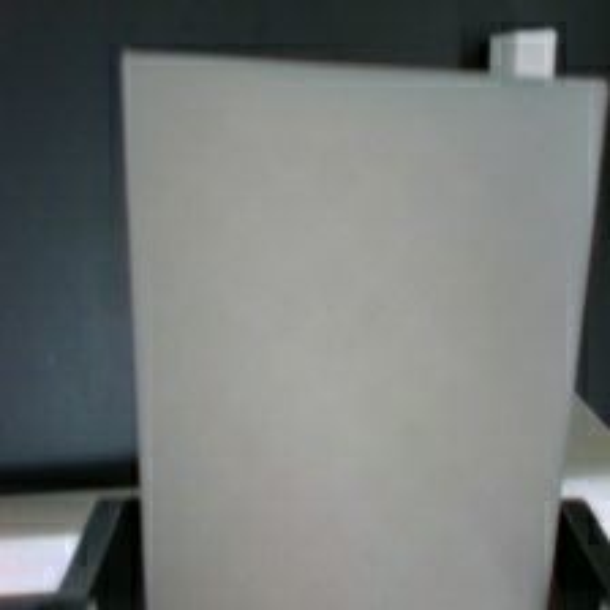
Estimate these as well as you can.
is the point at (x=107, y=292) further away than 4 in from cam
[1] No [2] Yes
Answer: 2
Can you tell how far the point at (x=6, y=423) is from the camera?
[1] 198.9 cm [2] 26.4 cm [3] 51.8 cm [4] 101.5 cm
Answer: 2
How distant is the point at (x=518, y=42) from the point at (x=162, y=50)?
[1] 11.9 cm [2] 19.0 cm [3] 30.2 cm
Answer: 2
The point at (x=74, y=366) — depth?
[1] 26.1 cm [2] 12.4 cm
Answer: 1
